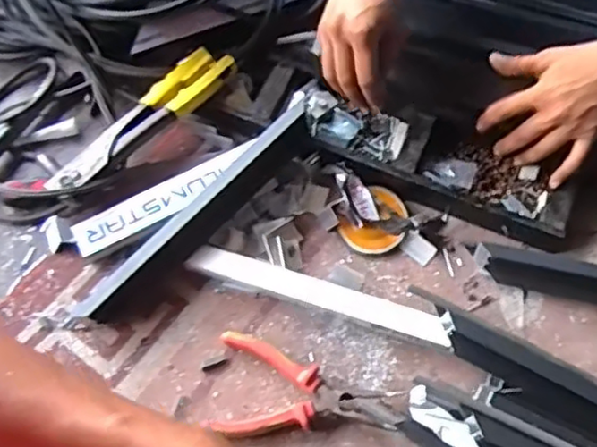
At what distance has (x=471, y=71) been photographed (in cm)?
75.5

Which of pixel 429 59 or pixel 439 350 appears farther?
pixel 429 59

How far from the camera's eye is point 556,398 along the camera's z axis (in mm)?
616

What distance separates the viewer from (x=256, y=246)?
71.6 cm

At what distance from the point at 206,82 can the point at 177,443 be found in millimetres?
467

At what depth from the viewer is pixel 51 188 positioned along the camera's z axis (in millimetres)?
696

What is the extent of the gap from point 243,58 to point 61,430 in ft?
1.68

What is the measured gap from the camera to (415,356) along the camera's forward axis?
0.67 metres

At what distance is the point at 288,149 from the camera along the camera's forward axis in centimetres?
69.8

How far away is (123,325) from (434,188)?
1.187 feet

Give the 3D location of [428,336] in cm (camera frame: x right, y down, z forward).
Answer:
(13.3, 11.6, 65.8)

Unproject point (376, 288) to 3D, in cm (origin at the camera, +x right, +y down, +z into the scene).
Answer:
(8.6, 7.1, 70.8)

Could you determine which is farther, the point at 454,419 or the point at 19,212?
the point at 19,212

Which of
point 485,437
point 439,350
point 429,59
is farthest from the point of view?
point 429,59

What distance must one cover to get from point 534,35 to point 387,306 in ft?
1.36

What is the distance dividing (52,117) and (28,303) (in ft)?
0.74

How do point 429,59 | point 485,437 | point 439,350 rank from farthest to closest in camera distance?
1. point 429,59
2. point 439,350
3. point 485,437

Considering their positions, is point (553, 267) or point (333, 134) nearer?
point (553, 267)

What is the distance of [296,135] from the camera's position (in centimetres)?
69.8

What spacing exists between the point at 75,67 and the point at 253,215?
0.28m

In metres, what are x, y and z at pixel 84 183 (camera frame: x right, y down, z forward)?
(-0.229, -0.043, 0.694)

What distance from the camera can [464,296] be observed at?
694 millimetres

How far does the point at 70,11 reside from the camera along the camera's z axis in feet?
2.36
